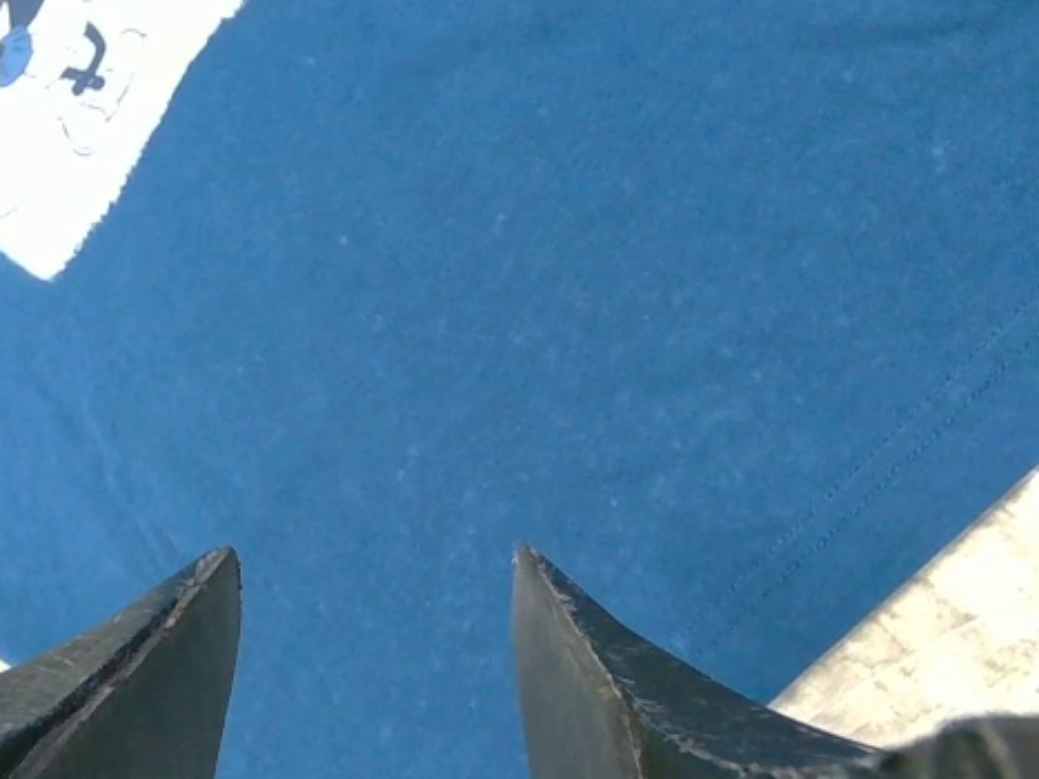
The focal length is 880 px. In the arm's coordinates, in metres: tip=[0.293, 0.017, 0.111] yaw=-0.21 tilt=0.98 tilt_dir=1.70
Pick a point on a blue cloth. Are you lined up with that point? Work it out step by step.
Blue cloth: at (659, 259)
Spot straight below the gripper: (552, 541)
Gap right in the image: about 0.029 m
Gap up in the image: about 0.073 m
Image right, in the arm's axes = (cos(yaw), sin(yaw)) = (cos(-0.21), sin(-0.21)) = (0.978, -0.208)
Image up, in the arm's axes = (-sin(yaw), cos(yaw)) = (0.208, 0.978)
Move = gap right * image right + gap up * image up = 0.029 * (0.978, -0.208) + 0.073 * (0.208, 0.978) = (0.044, 0.065) m
New position = tip + move = (0.293, 0.017) + (0.044, 0.065) = (0.337, 0.082) m
Distance to move = sqrt(0.044^2 + 0.065^2) = 0.078 m
Lined up (within 0.02 m)? 0.078 >= 0.02, so no
